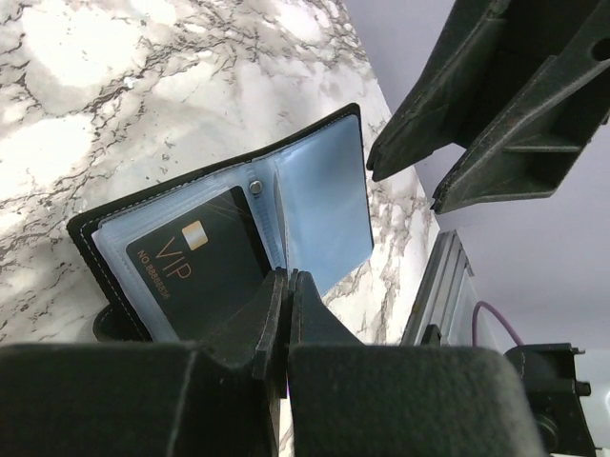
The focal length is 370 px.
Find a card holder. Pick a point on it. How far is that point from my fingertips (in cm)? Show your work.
Where the fingertips would meet: pixel (291, 280), depth ≈ 14.9 cm
Card holder: pixel (178, 252), depth ≈ 15.6 cm
Forward = object depth - fingertip depth = 15.6 - 14.9 = 0.7 cm
Right of the fingertips ≈ -4.8 cm
Down from the fingertips ≈ -1.1 cm
Total distance = √(forward² + right² + down²) = √(0.7² + (-4.8)² + (-1.1)²) = 5.0 cm
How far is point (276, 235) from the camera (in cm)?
18.5
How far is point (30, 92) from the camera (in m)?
0.166
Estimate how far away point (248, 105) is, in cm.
28.4
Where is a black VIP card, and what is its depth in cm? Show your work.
Pixel: (202, 264)
Opposite edges: (154, 296), (260, 237)
Size in pixels = √((260 - 154)² + (296 - 237)²) = 121 px
True size ≈ 5.3 cm
Depth = focal length · true size / size in pixels = 370 · 5.3 / 121 = 16.2 cm
